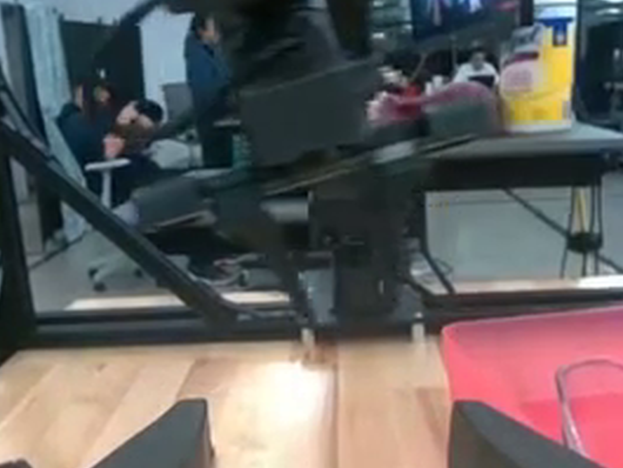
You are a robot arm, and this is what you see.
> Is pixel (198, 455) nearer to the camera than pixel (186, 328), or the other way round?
pixel (198, 455)
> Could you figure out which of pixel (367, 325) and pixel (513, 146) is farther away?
pixel (513, 146)
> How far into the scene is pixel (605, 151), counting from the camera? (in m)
1.067
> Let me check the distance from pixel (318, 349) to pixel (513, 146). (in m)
0.491
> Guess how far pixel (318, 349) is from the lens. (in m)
0.732
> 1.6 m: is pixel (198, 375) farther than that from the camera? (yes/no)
No
